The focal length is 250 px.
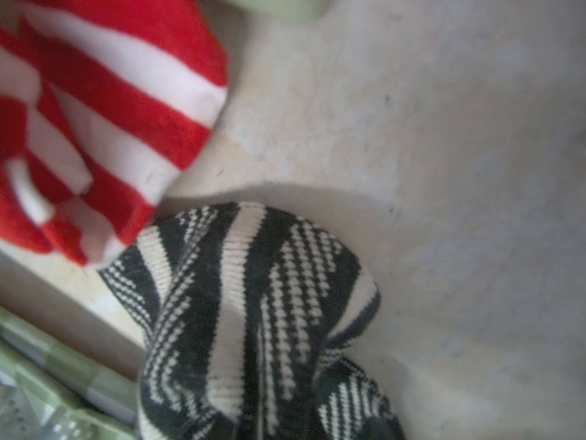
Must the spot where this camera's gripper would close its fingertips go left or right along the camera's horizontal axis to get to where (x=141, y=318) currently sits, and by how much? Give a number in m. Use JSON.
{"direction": "left", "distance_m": 0.048}

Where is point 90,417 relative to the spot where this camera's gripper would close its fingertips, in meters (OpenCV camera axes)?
(-0.085, 0.029, 0.009)

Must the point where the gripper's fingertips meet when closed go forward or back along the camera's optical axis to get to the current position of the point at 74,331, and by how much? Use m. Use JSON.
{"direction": "forward", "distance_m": 0.024}

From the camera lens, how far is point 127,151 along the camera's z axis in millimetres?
68

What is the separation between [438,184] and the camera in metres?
0.078

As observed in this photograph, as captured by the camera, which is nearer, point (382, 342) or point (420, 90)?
point (420, 90)

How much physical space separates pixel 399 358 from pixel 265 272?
0.208ft

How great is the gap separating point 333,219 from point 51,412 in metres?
0.192

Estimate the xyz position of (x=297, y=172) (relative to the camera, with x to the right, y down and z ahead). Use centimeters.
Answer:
(0.1, -1.4, 8.1)

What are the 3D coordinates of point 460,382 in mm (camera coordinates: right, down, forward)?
(60, 55, 93)

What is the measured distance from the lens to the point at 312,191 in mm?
82

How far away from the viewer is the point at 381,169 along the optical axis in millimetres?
78

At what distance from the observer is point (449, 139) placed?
7.4 cm

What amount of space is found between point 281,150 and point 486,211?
0.063 metres

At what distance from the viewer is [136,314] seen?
8.6cm

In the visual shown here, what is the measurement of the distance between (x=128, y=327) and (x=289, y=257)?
3.71 inches

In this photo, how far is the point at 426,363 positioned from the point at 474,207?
0.055m

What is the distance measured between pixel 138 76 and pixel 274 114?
37mm

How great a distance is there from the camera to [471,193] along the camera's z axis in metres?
0.077

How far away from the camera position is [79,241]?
66 millimetres

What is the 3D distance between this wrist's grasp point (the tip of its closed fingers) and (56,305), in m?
0.115

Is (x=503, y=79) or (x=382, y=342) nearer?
(x=503, y=79)

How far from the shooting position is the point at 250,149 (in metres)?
0.080

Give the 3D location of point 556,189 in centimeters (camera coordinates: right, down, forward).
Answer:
(7.0, -0.8, 7.5)
